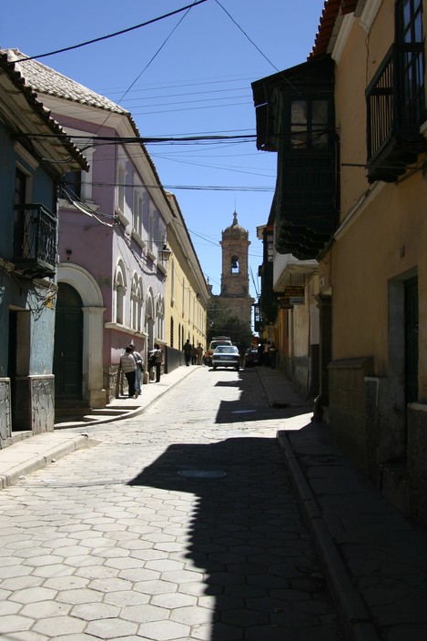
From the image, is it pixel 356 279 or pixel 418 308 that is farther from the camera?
pixel 356 279

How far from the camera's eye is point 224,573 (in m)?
5.08

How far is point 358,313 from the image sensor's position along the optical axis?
9467 mm

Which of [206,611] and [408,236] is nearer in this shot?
[206,611]

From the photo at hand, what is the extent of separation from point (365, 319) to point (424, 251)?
2937mm

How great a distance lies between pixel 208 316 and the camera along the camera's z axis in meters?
75.8

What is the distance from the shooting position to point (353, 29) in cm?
1001

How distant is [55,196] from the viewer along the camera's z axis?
44.1 feet

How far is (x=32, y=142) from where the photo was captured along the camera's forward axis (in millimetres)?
11729

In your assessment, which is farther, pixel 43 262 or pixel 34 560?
pixel 43 262

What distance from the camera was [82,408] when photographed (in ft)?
55.5

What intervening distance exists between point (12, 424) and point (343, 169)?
23.5 ft

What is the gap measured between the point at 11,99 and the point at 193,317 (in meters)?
38.8

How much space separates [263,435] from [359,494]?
6.09 metres

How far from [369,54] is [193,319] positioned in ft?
132

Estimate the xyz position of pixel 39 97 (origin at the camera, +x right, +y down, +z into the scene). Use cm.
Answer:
(-436, -559, 1677)

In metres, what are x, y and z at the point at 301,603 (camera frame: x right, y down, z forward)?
(0.59, 1.90, 4.50)

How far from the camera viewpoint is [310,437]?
38.7 feet

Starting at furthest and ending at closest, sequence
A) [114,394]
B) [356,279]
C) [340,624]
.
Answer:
[114,394]
[356,279]
[340,624]

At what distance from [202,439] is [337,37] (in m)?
7.53

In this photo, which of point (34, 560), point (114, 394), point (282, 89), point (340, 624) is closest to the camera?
point (340, 624)

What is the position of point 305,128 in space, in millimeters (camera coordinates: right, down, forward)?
(1599, -3332, 11559)

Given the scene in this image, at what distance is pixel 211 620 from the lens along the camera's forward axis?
4.12 m
